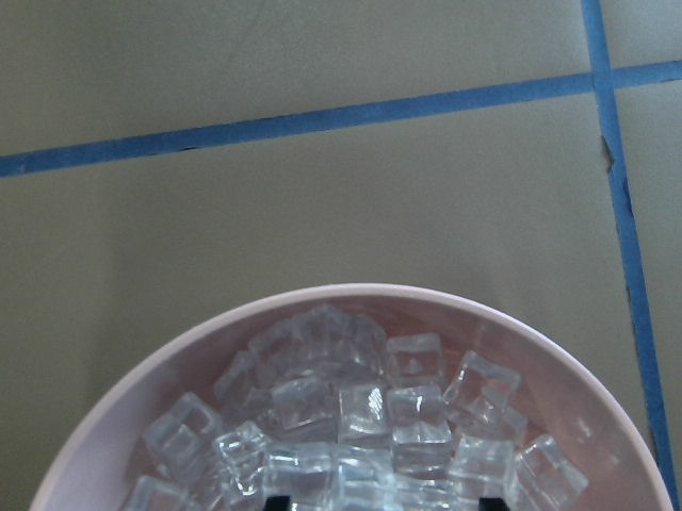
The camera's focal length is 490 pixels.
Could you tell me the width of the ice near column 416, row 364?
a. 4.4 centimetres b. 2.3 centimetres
b
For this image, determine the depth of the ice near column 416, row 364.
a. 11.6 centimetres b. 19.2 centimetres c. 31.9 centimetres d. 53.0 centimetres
b
